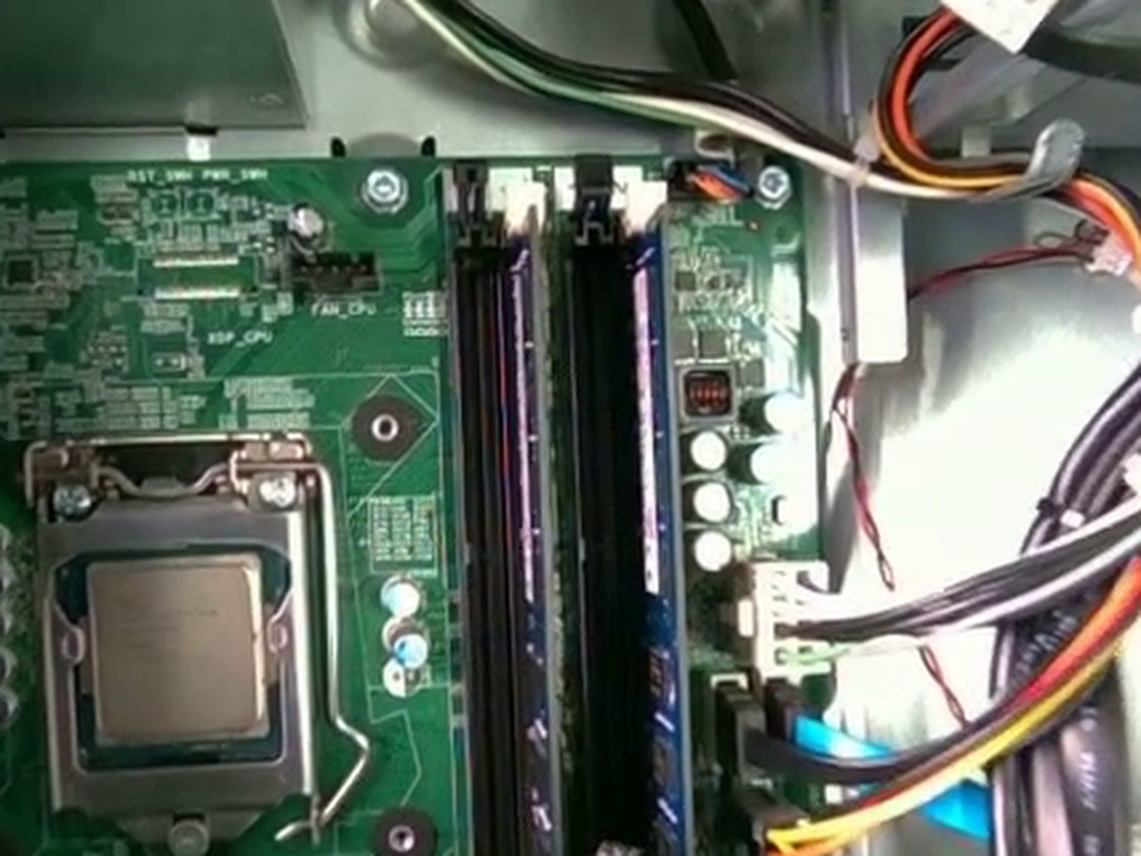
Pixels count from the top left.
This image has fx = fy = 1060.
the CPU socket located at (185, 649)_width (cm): 5.0
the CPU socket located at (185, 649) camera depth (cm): 18.5
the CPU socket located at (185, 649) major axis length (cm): 7.4
